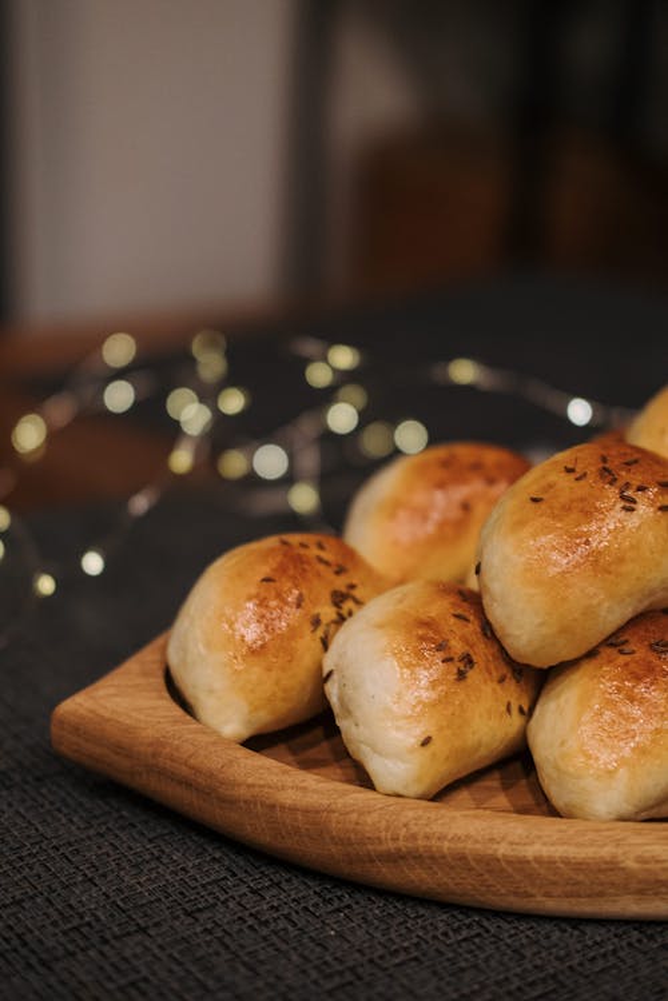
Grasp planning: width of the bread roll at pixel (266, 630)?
4.8 centimetres
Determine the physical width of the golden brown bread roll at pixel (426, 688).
5.4 centimetres
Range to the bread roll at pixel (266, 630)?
59.7 centimetres
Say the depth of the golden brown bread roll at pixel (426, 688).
56.8 centimetres
